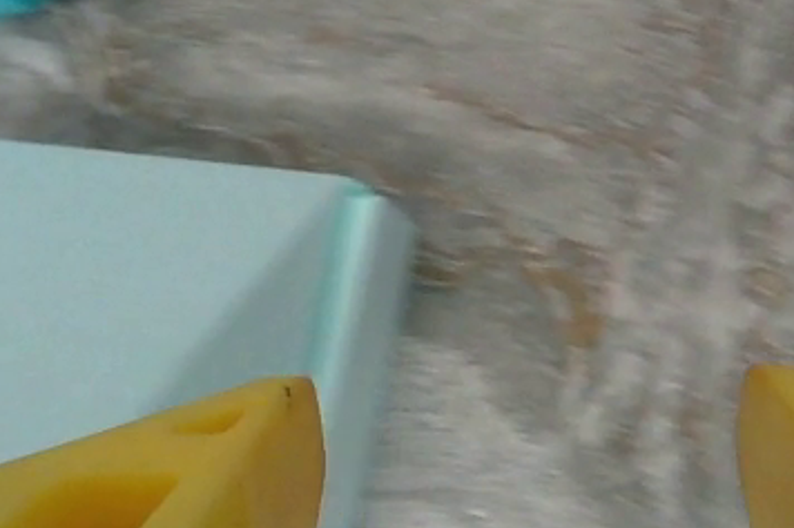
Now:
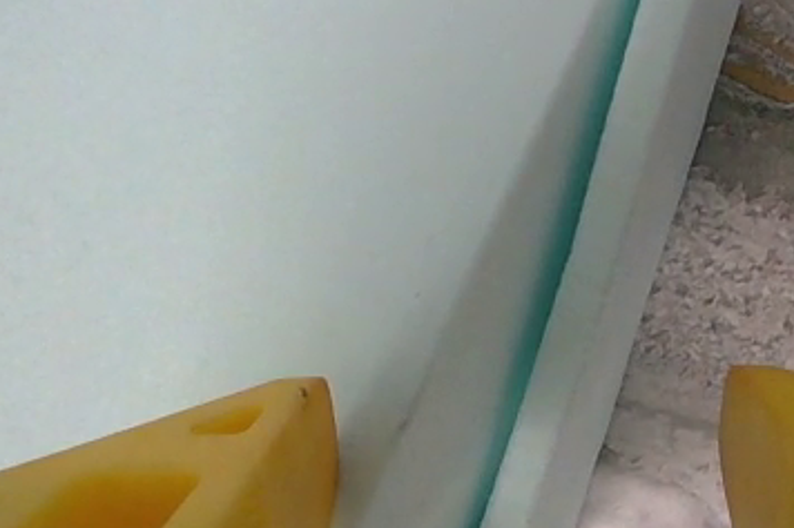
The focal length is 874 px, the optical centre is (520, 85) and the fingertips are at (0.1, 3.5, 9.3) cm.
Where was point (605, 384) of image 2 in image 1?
[349, 479]
